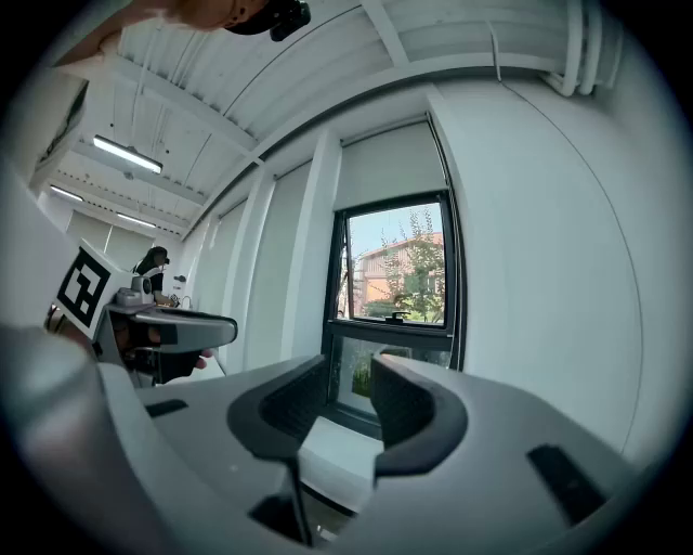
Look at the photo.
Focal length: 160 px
Operator: Ranking pixel (279,298) and the white roller blind near (392,162) by distance from the camera, which comes out farther?
Robot: Pixel (279,298)
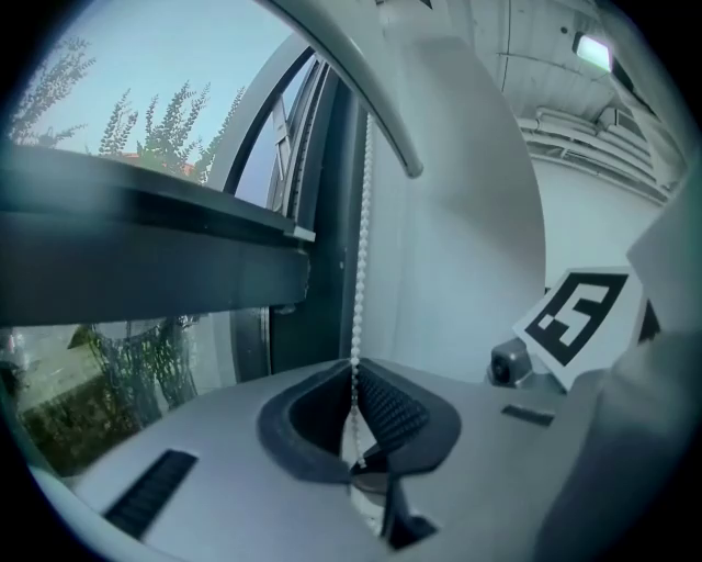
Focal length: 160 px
Operator: Ranking pixel (236,296) and pixel (326,290) by distance from the camera, which comes out farther?
Robot: Pixel (326,290)
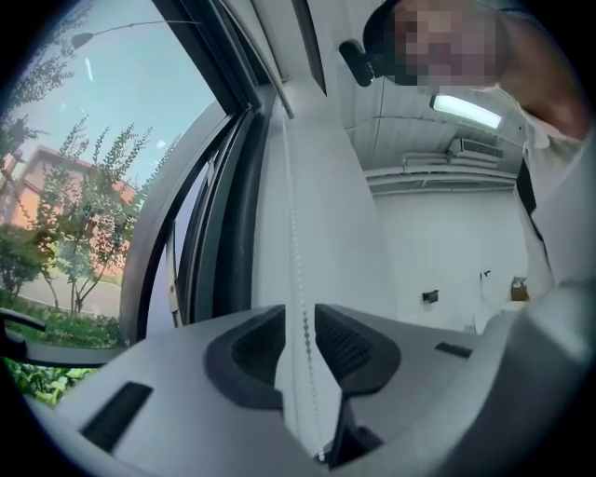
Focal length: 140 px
Operator: Ranking pixel (336,232) and pixel (358,327) by distance from the camera, which comes out farther?
Robot: Pixel (336,232)
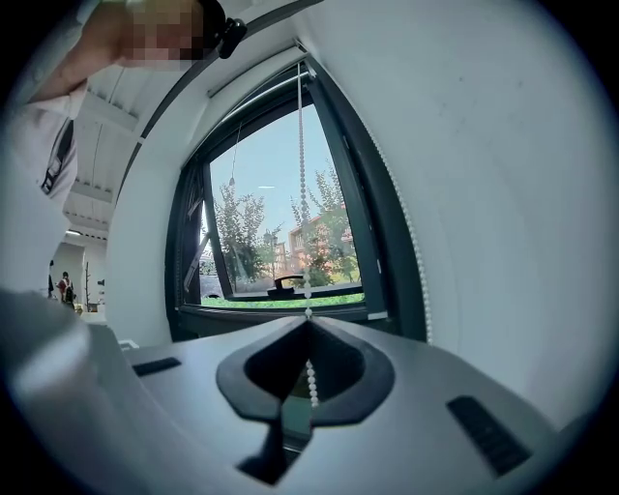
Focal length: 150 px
Operator: Ranking pixel (354,202) and pixel (187,188) by distance from the camera, which comes out farther?
Robot: Pixel (187,188)
